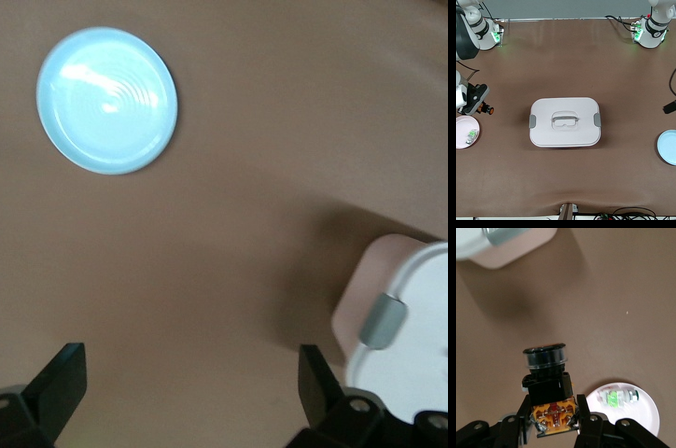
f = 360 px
The picture puts the white lidded rectangular box near (435, 326) at a depth of 43.0 centimeters.
Measured from the camera, the point at (80, 328) is 57.1 centimeters away.
Measured from the camera, the round pale-blue plate near (106, 100) is 49.0 centimeters away.
The point at (108, 159) sits 50.7 centimeters from the camera.
